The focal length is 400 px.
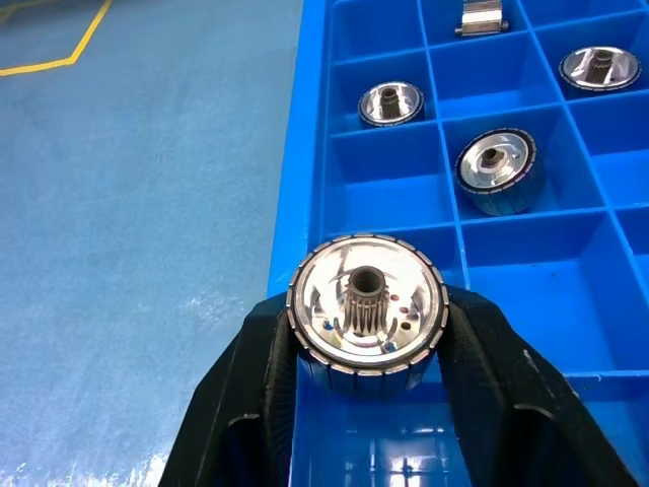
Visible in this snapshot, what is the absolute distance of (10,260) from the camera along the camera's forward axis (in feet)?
0.825

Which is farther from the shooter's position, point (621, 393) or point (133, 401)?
point (133, 401)

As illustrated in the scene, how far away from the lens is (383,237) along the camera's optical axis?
0.104 meters

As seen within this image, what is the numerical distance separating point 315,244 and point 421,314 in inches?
2.07

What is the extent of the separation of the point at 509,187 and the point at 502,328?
0.106m

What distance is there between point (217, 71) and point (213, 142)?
78mm

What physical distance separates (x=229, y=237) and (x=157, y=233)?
4.8cm

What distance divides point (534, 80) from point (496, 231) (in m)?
0.093

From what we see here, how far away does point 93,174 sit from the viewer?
0.274 meters

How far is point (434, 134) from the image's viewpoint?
18.3 centimetres

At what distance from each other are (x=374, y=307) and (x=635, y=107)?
0.541ft

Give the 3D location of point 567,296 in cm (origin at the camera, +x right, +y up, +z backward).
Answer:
(9.7, -2.0, -15.6)

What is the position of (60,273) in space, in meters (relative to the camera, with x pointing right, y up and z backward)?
(-0.156, -0.016, -0.234)

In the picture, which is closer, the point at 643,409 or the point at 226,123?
the point at 643,409

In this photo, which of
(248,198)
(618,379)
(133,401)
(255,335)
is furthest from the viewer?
(248,198)

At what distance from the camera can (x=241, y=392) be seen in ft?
0.222

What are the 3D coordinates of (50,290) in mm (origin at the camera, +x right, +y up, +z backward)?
(-159, -25, -229)

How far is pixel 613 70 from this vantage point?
180 millimetres

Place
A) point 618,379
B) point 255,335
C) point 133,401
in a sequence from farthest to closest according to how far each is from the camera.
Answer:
1. point 133,401
2. point 618,379
3. point 255,335

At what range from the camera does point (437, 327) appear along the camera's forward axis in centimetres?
8.9

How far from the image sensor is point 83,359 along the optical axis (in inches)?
7.80

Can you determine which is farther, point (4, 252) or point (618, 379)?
point (4, 252)

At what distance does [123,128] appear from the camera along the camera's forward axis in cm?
29.4
